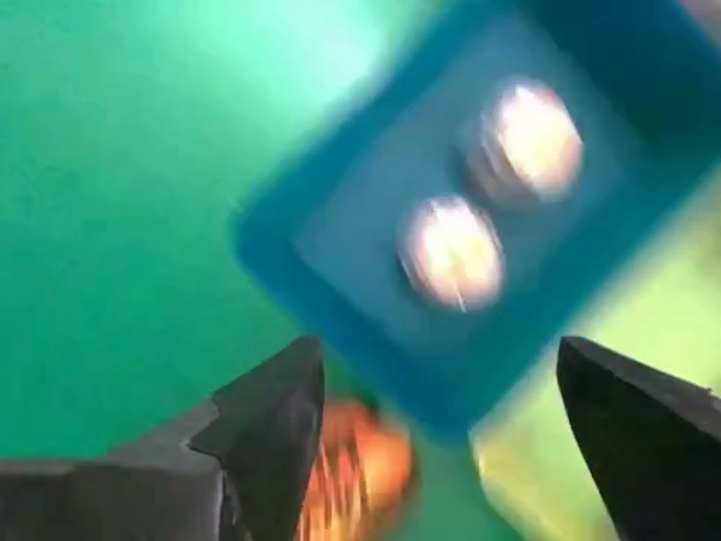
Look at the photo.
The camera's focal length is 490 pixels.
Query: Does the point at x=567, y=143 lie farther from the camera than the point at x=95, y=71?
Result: no
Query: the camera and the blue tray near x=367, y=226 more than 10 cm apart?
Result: yes
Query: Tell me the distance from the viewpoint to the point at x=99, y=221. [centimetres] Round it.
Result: ~25 cm
